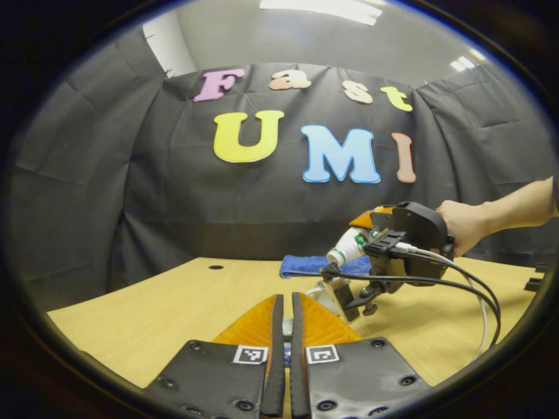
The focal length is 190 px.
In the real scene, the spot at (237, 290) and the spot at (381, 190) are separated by 31.0 inches, point to point.
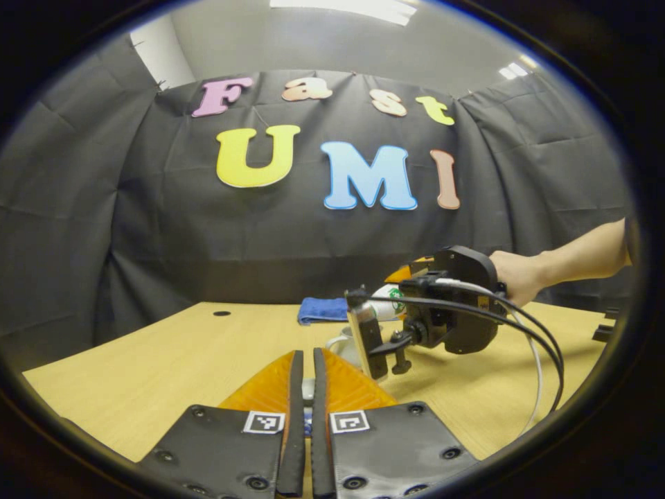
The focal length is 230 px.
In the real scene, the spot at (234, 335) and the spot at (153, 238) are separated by 22.7 inches, point to point.
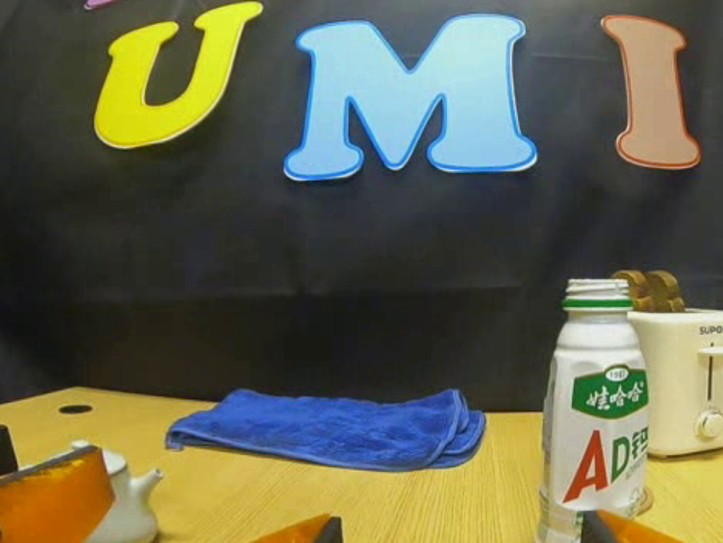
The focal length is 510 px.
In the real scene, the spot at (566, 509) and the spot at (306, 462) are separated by 12.2 inches, point to point.
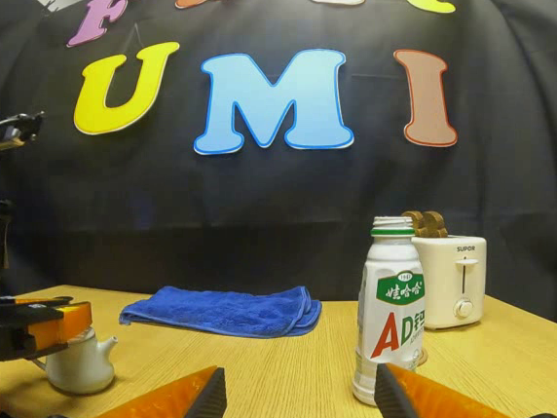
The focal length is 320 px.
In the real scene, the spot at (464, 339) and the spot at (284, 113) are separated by 24.1 inches, point to point.
